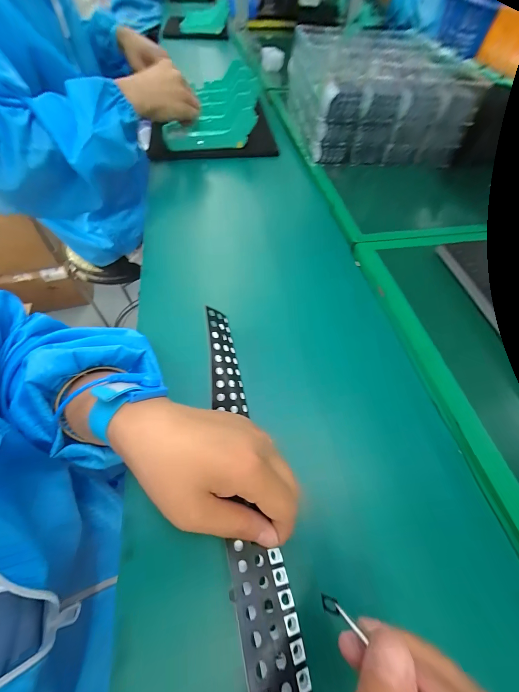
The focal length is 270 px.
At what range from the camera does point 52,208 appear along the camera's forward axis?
0.406 m

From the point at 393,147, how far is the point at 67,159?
51.1cm

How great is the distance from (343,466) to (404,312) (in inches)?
17.62

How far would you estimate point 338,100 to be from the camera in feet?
1.347

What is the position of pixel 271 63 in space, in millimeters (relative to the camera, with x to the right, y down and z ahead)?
(34, -803, 766)

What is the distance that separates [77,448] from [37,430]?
1.26 inches

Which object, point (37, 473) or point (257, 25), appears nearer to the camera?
point (37, 473)

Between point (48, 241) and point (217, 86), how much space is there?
0.785 m

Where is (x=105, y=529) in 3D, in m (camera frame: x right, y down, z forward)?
(-0.162, 0.193, 0.283)

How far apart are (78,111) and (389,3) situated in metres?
1.461

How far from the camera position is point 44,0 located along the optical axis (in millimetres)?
477

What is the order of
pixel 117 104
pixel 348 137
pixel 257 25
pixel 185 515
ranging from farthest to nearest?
pixel 257 25 > pixel 348 137 > pixel 117 104 > pixel 185 515

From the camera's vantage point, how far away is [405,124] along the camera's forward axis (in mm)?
443

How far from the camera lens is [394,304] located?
1.018 ft

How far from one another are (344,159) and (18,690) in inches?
26.29

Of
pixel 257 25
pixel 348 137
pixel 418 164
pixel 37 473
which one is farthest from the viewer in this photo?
pixel 257 25

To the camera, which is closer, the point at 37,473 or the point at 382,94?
the point at 37,473

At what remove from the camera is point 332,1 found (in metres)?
1.199

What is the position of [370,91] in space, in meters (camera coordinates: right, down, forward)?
(0.170, -0.388, 0.410)

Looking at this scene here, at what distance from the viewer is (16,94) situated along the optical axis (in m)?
0.341

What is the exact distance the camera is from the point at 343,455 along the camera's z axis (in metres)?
0.633

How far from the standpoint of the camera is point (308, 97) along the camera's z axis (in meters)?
0.496

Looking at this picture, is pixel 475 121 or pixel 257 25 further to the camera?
pixel 257 25
